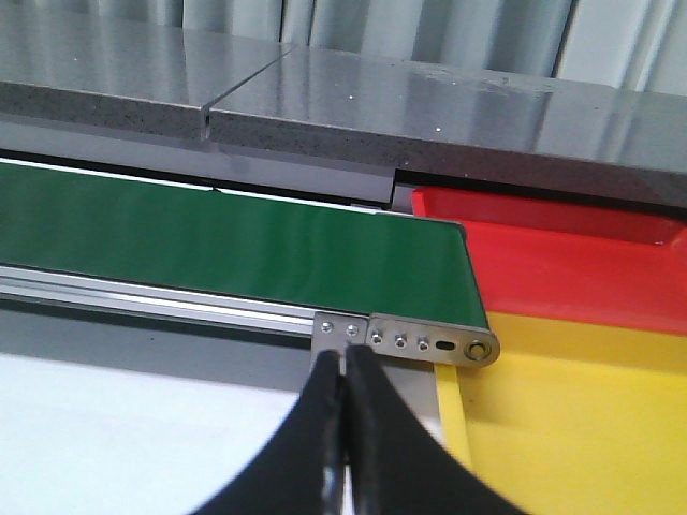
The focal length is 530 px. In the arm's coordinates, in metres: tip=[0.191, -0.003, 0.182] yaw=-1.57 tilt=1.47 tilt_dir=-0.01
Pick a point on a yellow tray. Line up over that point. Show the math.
Yellow tray: at (571, 424)
Going straight down, the gripper lands: below the picture
Error right in the picture: about 0.165 m
Error up in the picture: about 0.175 m
Picture right, in the arm's axes = (cos(yaw), sin(yaw)) = (cos(-1.57), sin(-1.57)) = (0.001, -1.000)
Picture up, in the arm's axes = (-sin(yaw), cos(yaw)) = (1.000, 0.001)
Move = error right * picture right + error up * picture up = 0.165 * (0.001, -1.000) + 0.175 * (1.000, 0.001) = (0.175, -0.165) m
Target = tip + move = (0.191, -0.003) + (0.175, -0.165) = (0.366, -0.168) m
Length of the move = sqrt(0.175^2 + (-0.165)^2) = 0.241 m
Lined up already (within 0.02 m)? 0.241 >= 0.02, so no
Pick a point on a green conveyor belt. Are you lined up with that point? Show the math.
Green conveyor belt: at (111, 227)
Going straight down, the gripper lands: below the picture
Error right in the picture: about -0.162 m
Error up in the picture: about 0.258 m
Picture right, in the arm's axes = (cos(yaw), sin(yaw)) = (cos(-1.57), sin(-1.57)) = (0.001, -1.000)
Picture up, in the arm's axes = (-sin(yaw), cos(yaw)) = (1.000, 0.001)
Move = error right * picture right + error up * picture up = -0.162 * (0.001, -1.000) + 0.258 * (1.000, 0.001) = (0.258, 0.162) m
Target = tip + move = (0.191, -0.003) + (0.258, 0.162) = (0.449, 0.159) m
Length of the move = sqrt(0.258^2 + 0.162^2) = 0.305 m
Lined up (within 0.02 m)? 0.305 >= 0.02, so no
